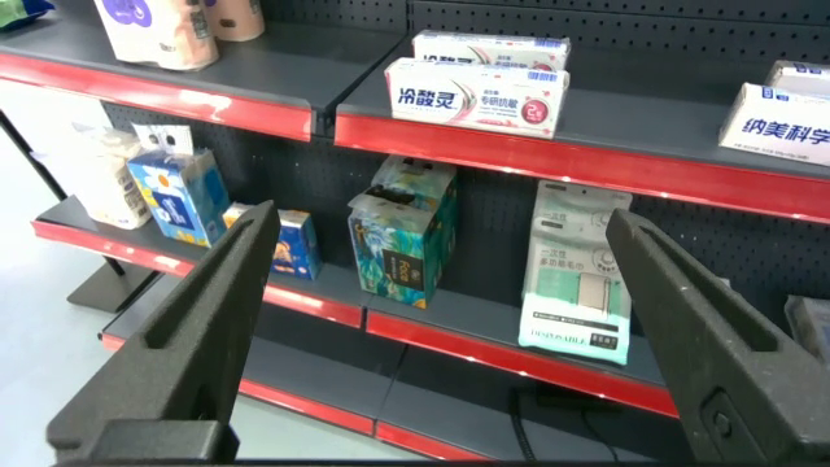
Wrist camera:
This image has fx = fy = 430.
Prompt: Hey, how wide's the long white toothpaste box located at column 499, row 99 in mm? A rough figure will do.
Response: 64 mm wide.

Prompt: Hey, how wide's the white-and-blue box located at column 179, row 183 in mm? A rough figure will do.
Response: 156 mm wide.

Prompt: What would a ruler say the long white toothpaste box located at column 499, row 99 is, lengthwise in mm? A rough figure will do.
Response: About 189 mm, I think.

